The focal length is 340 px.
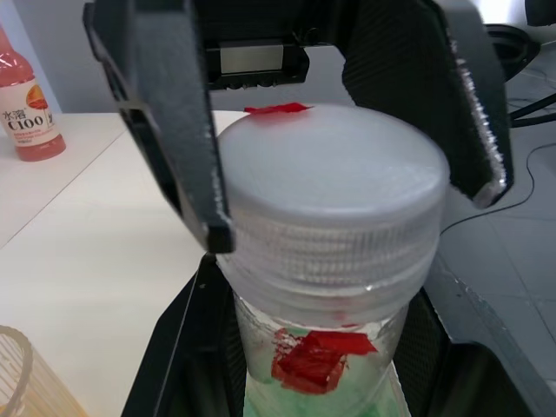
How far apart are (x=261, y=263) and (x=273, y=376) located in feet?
0.09

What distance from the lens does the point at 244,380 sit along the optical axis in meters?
0.07

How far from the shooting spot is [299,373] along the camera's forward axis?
0.06 metres

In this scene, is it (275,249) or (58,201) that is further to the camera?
(58,201)

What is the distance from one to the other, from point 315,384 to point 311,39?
0.09 metres

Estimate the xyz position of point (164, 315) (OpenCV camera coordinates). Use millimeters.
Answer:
(-20, 20, 63)

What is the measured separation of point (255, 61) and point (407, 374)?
0.284 feet

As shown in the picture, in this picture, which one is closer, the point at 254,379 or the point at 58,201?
the point at 254,379

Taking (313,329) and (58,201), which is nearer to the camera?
(313,329)

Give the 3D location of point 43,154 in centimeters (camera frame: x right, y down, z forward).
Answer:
(-32.6, -7.2, 47.7)

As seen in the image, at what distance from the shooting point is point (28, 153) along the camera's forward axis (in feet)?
1.54

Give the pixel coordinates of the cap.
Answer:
(334,187)

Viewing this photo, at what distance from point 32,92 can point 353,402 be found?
1.802 feet

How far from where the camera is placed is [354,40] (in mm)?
85

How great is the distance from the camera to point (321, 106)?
65mm

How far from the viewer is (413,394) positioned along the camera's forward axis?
6.5cm

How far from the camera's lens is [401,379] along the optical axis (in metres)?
0.07

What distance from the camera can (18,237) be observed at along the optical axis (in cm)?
34.8
